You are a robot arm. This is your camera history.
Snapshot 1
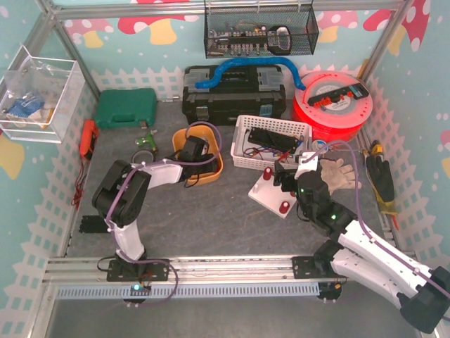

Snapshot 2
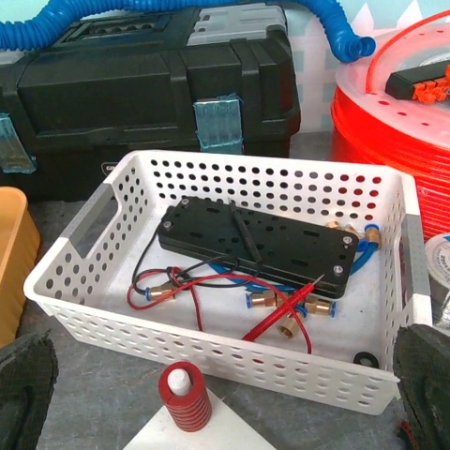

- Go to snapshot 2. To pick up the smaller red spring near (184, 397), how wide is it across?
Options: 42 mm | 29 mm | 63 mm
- 29 mm
